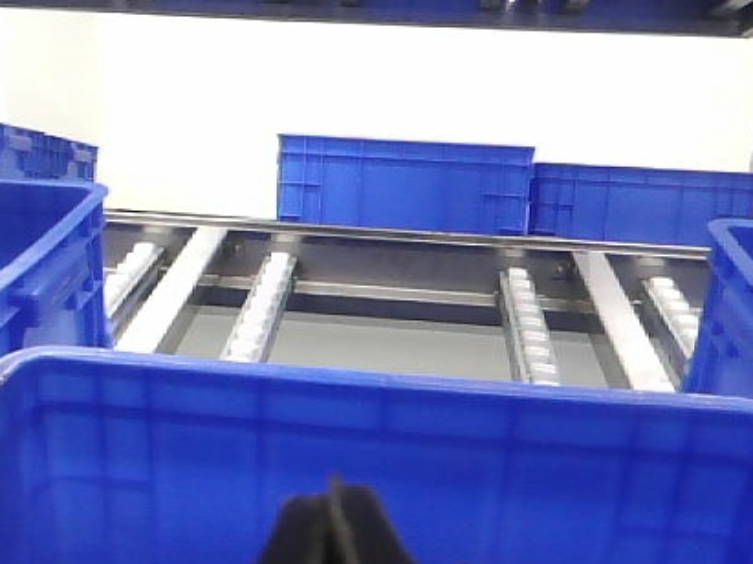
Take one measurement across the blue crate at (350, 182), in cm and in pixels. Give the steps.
Real size ≈ 41.9 cm
Opposite edges: (280, 177), (528, 191)
Size in pixels = √((528 - 280)² + (191 - 177)²) = 248 px
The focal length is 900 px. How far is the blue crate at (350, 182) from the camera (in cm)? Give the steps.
Depth = focal length · real size / size in pixels = 900 · 41.9 / 248 = 152.1 cm
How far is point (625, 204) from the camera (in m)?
1.818
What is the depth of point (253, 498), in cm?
53.0
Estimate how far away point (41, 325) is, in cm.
66.1
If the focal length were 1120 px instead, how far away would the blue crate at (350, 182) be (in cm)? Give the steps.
Depth = focal length · real size / size in pixels = 1120 · 41.9 / 248 = 189.2 cm
